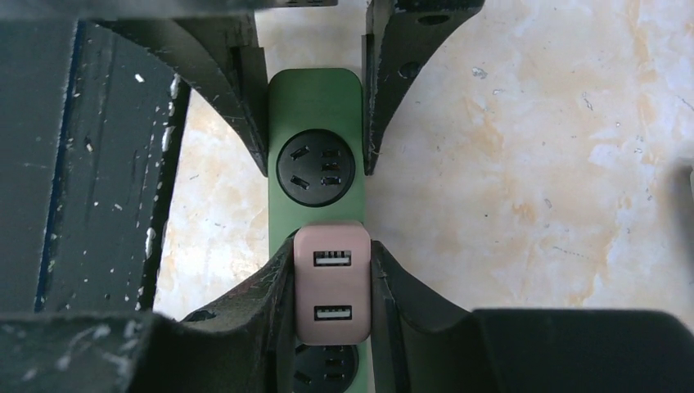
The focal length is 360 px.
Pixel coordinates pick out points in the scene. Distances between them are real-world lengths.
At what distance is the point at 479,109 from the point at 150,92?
0.637ft

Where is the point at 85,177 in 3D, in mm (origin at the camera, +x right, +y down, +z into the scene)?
(-159, -13, 212)

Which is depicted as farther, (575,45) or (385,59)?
(575,45)

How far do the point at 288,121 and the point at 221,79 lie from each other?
5.1 cm

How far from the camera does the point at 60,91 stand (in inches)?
8.17

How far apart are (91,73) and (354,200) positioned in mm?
179

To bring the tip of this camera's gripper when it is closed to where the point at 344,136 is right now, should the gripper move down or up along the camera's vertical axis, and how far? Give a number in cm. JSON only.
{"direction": "up", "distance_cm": 5.0}

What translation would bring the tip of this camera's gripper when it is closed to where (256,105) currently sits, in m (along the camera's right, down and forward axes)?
(-0.035, -0.061, 0.002)

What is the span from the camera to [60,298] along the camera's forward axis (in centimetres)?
21.6

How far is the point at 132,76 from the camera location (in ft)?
0.686

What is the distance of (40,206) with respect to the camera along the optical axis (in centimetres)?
21.1

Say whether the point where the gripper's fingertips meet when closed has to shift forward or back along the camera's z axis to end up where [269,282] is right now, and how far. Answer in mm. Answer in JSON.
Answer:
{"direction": "back", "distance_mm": 52}

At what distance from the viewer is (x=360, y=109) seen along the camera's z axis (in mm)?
167

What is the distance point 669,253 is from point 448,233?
0.420ft

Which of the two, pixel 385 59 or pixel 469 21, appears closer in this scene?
pixel 385 59

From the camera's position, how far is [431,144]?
0.206 m

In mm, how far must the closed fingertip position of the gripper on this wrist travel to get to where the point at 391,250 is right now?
69

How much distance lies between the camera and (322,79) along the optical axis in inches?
6.57

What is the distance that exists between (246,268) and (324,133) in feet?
0.333

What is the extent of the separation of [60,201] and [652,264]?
35.5cm

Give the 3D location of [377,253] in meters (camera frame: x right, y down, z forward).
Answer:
(0.011, 0.019, 0.123)

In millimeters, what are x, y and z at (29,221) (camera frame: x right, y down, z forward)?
(-192, 14, 212)

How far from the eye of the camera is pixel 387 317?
0.242 feet

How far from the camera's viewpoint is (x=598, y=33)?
0.199m
